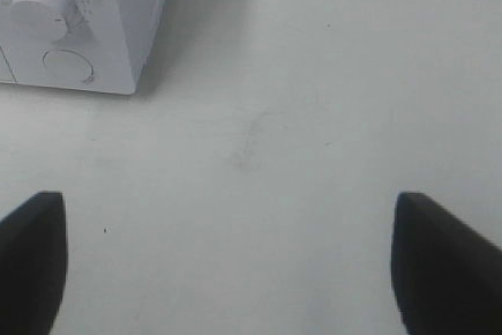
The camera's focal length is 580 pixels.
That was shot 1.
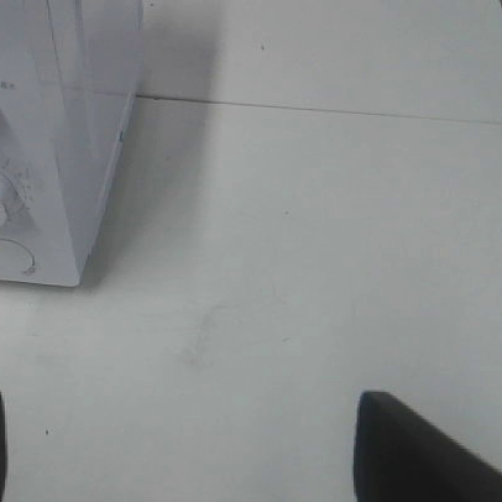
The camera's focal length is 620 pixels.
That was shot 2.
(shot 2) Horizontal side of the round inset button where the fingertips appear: right
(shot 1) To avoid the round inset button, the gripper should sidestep right.
